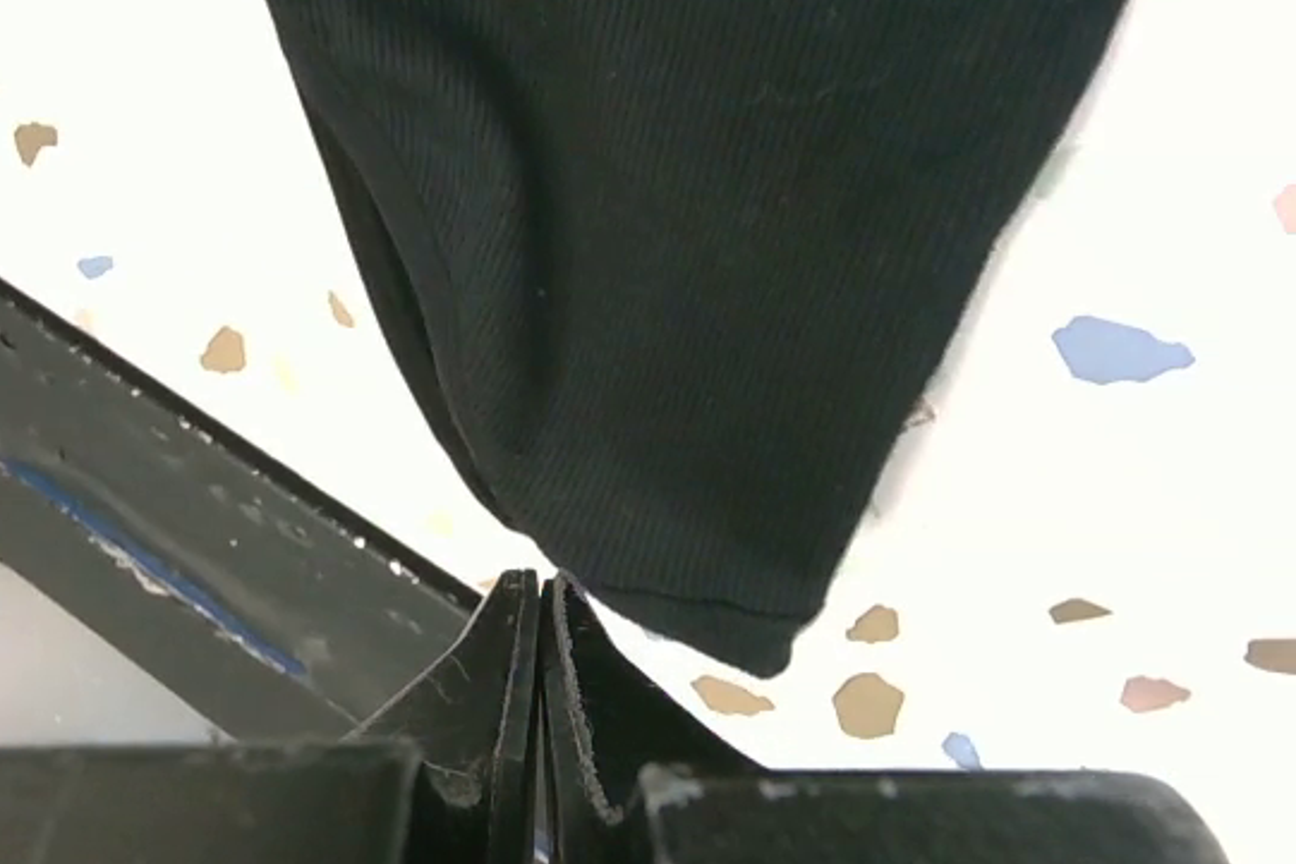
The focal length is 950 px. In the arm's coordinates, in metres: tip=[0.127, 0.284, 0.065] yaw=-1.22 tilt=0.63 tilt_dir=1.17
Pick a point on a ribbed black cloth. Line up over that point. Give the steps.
Ribbed black cloth: pixel (681, 156)
Going straight down, the gripper lands at: (650, 477)
Error right in the picture ≈ 0.003 m
Error up in the picture ≈ 0.061 m
Picture right, in the arm's axes = (cos(yaw), sin(yaw)) = (cos(-1.22), sin(-1.22)) = (0.344, -0.939)
Picture up, in the arm's axes = (-sin(yaw), cos(yaw)) = (0.939, 0.344)
Move = error right · picture right + error up · picture up = 0.003 · (0.344, -0.939) + 0.061 · (0.939, 0.344) = (0.058, 0.018) m
Goal = tip + move = (0.127, 0.284) + (0.058, 0.018) = (0.185, 0.302) m
Distance to move = √(0.058² + 0.018²) = 0.061 m
Already lined up (within 0.02 m)? 0.061 ≥ 0.02, so no
